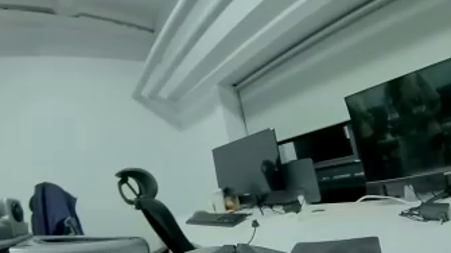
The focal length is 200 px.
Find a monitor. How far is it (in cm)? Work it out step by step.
Location: (248, 162)
Edges: (243, 139), (253, 193)
Size in the image = √((253 - 243)² + (193 - 139)²) = 55 px
True size ≈ 33.7 cm
Depth = focal length · true size / size in the image = 200 · 33.7 / 55 = 122.5 cm
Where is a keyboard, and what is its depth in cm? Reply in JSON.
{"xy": [203, 217], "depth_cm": 121.0}
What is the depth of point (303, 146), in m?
1.427
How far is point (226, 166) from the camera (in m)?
1.378
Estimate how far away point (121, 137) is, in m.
1.835
